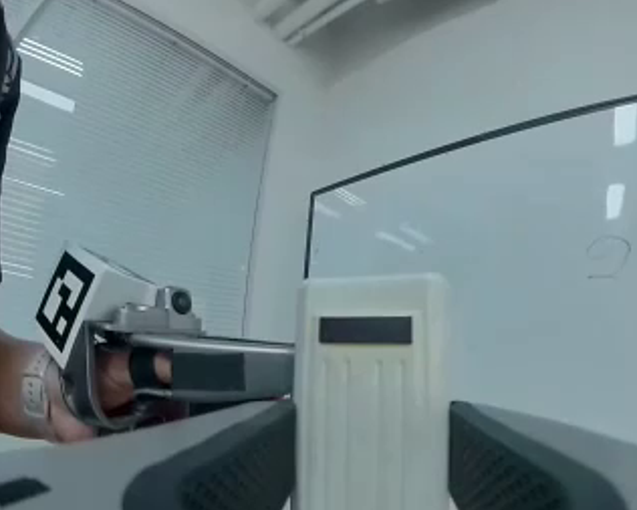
[request] For pixel 440,436 and pixel 174,154, which is farther from the camera?
[reply] pixel 174,154
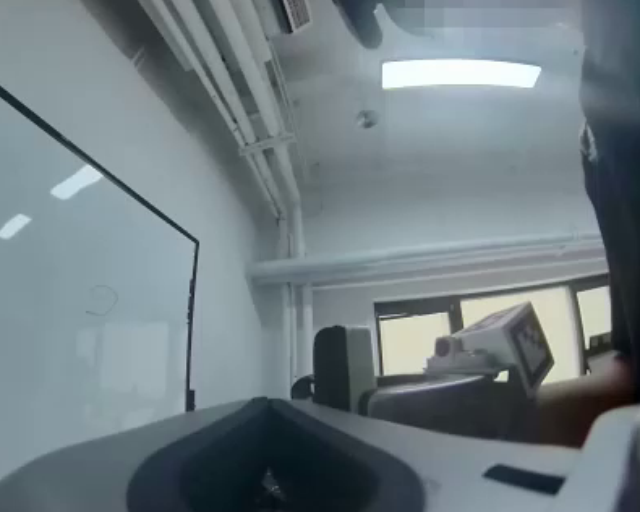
[request] For pixel 120,336 and pixel 258,277, which is farther from the camera?
[reply] pixel 258,277
